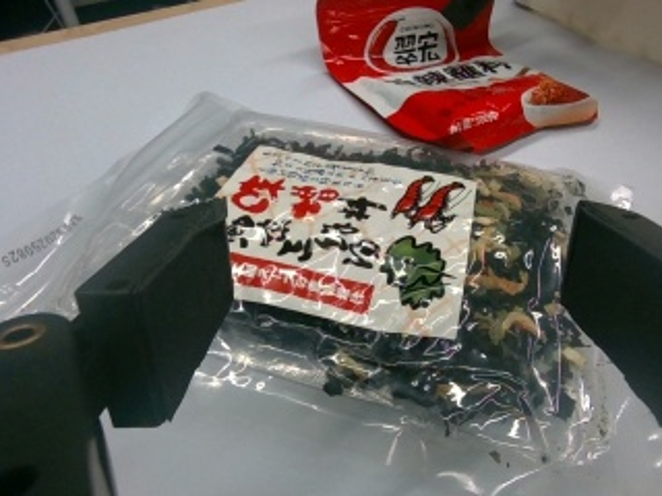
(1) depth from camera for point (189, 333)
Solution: 8.5 centimetres
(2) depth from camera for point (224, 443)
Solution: 15.7 centimetres
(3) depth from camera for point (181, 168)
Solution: 24.8 centimetres
